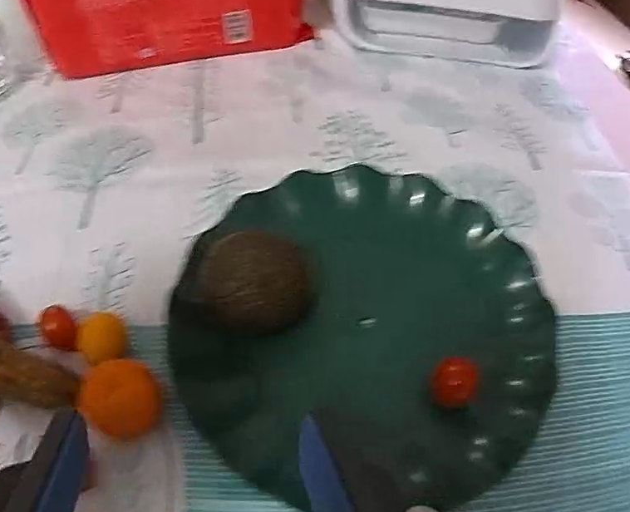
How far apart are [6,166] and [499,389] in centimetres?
45.0

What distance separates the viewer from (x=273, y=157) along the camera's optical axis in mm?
414

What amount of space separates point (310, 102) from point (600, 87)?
0.362m

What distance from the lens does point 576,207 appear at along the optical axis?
39.2 cm

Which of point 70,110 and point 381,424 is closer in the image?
point 381,424

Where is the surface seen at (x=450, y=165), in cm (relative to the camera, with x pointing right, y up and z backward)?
(11.5, 7.5, -41.3)

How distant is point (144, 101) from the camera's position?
1.535 feet

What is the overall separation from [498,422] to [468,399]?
0.074ft

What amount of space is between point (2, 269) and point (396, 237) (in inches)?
11.62

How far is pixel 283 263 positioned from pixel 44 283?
0.185 metres

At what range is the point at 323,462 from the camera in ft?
0.325

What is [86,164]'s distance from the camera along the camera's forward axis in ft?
1.342

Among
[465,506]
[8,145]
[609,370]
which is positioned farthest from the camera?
[8,145]

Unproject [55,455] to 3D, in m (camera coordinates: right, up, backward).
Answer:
(-0.050, -0.040, -0.086)

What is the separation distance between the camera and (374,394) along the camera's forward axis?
0.926ft

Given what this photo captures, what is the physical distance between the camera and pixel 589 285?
13.53 inches

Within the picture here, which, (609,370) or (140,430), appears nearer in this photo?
(140,430)

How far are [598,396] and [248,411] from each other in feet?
0.752

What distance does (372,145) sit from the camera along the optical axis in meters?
0.427

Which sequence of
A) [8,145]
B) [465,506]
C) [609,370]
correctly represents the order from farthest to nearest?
[8,145]
[609,370]
[465,506]

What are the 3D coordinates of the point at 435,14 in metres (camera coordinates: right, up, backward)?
(0.137, 0.250, -0.483)

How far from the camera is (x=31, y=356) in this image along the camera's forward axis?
0.257 m

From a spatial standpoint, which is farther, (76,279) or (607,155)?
(607,155)
